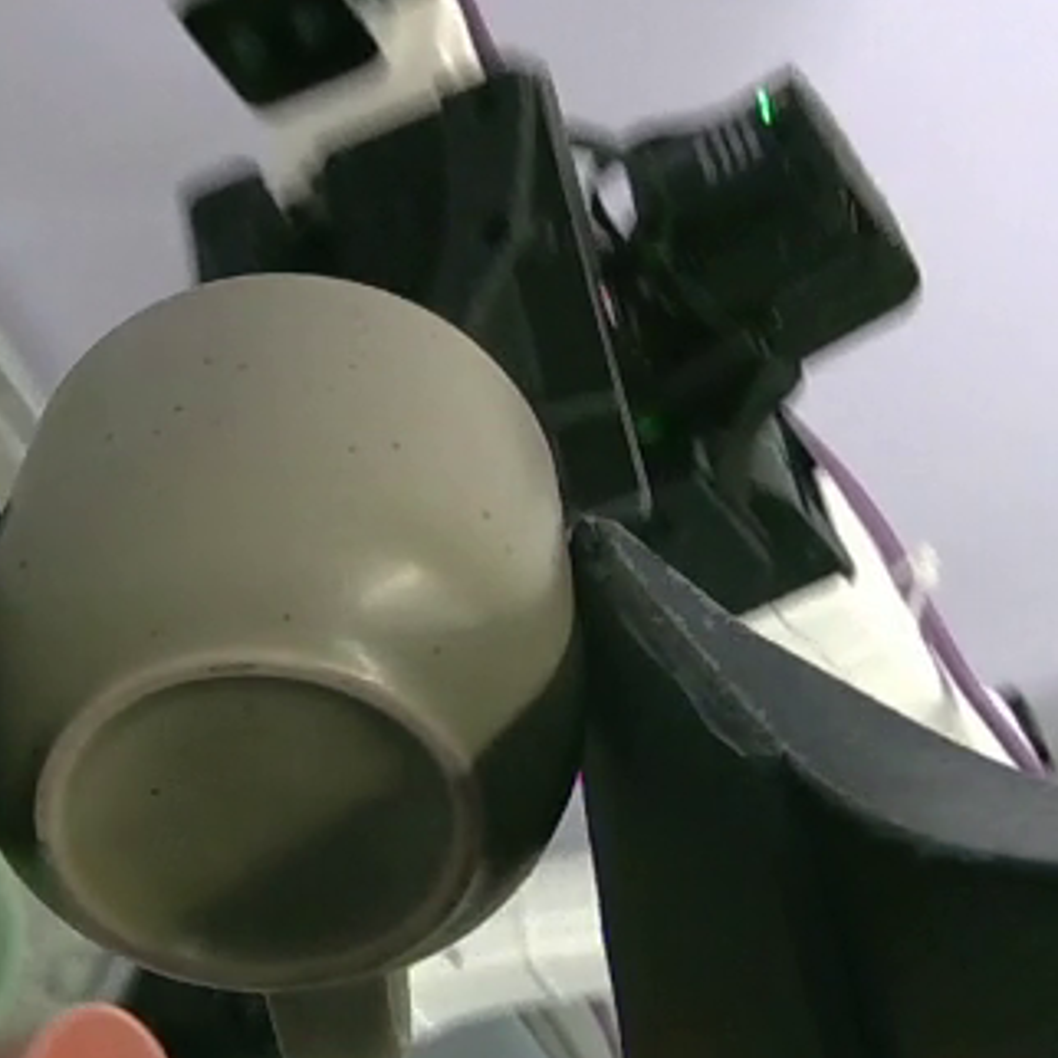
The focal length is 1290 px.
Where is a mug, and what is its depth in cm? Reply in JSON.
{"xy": [271, 671], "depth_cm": 10.8}
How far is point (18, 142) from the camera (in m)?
0.818
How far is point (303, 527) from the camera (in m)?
0.116
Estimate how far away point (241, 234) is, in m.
0.300
